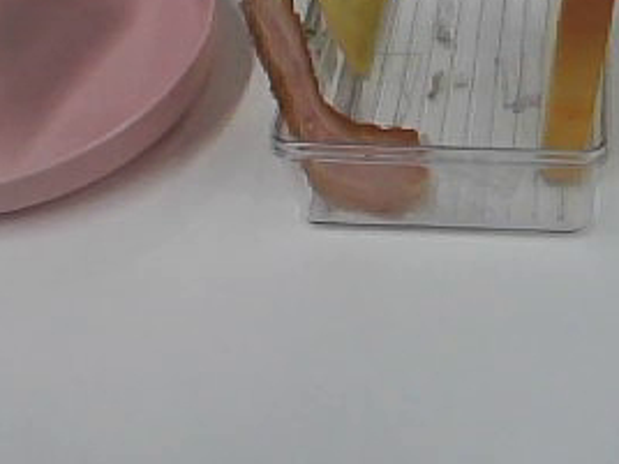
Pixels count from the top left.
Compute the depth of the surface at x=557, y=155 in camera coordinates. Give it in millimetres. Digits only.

444

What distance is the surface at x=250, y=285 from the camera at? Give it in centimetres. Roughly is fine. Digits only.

47

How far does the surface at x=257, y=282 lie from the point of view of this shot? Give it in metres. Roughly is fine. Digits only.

0.47

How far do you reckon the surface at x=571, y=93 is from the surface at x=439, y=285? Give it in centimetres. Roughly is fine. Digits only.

9

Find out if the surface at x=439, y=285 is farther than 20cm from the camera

Yes.

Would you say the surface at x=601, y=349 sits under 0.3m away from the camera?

No.

